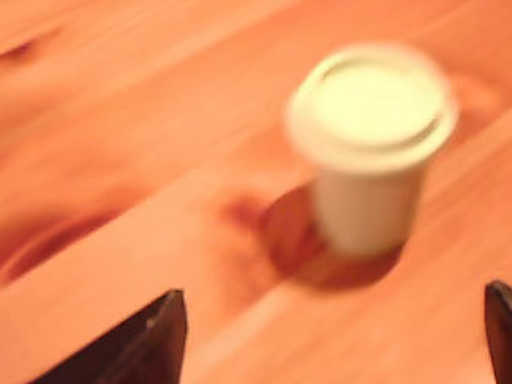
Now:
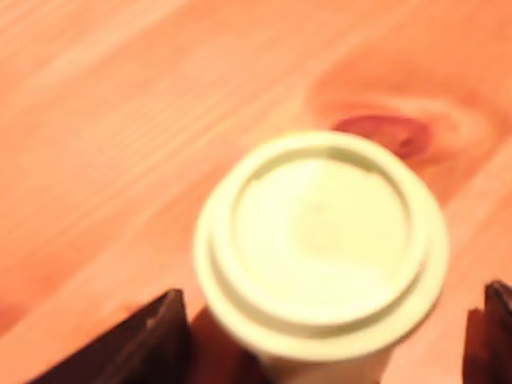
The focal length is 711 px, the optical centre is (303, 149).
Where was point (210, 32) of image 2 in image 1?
[294, 30]
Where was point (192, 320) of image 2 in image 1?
[272, 203]
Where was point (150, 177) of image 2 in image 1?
[246, 117]
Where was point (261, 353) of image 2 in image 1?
[327, 170]
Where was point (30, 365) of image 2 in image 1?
[160, 219]
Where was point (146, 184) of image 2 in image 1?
[243, 120]
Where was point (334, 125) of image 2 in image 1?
hidden
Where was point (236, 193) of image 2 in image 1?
[317, 79]
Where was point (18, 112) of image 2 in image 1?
[152, 73]
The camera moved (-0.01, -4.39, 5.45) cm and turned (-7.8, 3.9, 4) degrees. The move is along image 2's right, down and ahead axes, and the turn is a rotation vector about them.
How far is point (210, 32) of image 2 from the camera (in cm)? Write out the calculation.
Match in image 1: (294, 30)
Lens distortion: small
Corrected for the turn = (294, 30) rotated by (7.8, -3.9, -4) degrees = (232, -70)
Parallax in y = -70 − 32 = -102 px
Pixels from centre = -70 − 149 = -219 px
Depth = (focal length × move down − pixels from centre × move ahead) ÷ parallax = (711 × (-4.39) − (-219) × 5.45) ÷ (-102) = (-3121.29 − (-1193.55)) ÷ (-102) = -1927.74 ÷ (-102) = 18.9 cm
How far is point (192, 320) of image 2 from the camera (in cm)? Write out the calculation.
Match in image 1: (272, 203)
Lens distortion: small
Corrected for the turn = (272, 203) rotated by (7.8, -3.9, -4) degrees = (224, 110)
Parallax in y = 110 − 320 = -210 px
Pixels from centre = 110 − 149 = -39 px
Depth = (focal length × move down − pixels from centre × move ahead) ÷ parallax = (711 × (-4.39) − (-39) × 5.45) ÷ (-210) = (-3121.29 − (-212.55)) ÷ (-210) = -2908.74 ÷ (-210) = 13.9 cm
